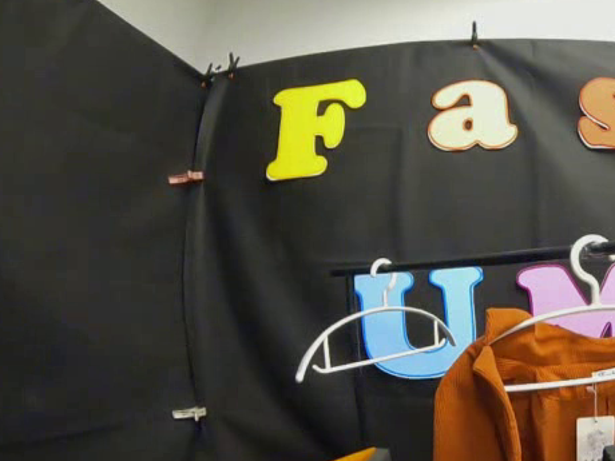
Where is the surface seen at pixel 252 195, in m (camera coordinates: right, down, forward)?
(-0.161, -0.108, 1.201)

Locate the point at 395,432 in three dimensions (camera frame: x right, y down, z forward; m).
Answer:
(0.173, 0.553, 0.922)

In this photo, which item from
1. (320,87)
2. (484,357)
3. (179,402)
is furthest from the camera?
(320,87)

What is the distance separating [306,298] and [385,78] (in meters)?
0.717

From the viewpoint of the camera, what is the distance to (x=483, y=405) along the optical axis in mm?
383

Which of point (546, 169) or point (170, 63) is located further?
point (170, 63)

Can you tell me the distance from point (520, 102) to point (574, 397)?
89.1 cm

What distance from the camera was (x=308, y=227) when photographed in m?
1.118

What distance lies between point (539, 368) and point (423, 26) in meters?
1.394

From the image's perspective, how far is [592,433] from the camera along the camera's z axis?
14.54 inches

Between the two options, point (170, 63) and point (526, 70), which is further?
point (170, 63)

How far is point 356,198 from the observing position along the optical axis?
1089 mm

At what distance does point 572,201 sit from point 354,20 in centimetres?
122.5

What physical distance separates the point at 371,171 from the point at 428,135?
18.3 centimetres

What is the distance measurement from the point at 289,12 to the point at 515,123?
4.206 ft

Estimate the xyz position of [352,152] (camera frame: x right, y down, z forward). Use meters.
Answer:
(0.110, -0.231, 1.121)

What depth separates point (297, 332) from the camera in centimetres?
108.3

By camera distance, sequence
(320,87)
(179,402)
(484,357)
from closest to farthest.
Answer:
(484,357) → (179,402) → (320,87)

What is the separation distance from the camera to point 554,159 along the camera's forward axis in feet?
2.948

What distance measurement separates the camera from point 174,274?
3.780ft

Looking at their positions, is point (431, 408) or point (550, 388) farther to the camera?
point (431, 408)

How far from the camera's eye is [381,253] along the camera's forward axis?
1.036 meters

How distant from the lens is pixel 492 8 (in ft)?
4.274
